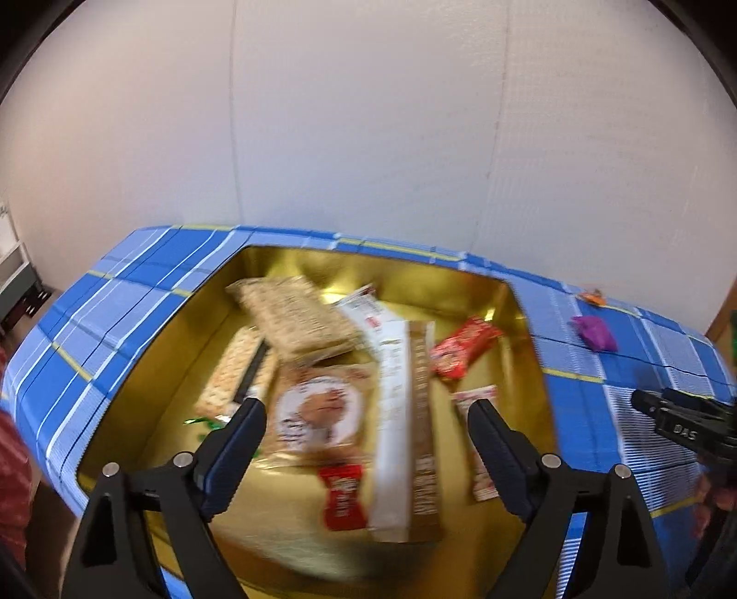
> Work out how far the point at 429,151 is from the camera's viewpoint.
Approx. 0.324 metres.
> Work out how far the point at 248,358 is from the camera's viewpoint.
Approx. 0.205 metres.
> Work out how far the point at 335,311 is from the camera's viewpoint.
Approx. 0.241 metres.
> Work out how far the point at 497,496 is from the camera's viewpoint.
Approx. 0.147 metres.
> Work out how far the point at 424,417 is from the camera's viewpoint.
Approx. 0.175 metres.
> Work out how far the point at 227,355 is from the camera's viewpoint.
Approx. 0.205 metres.
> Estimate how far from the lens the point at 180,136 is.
Approx. 0.343 metres.
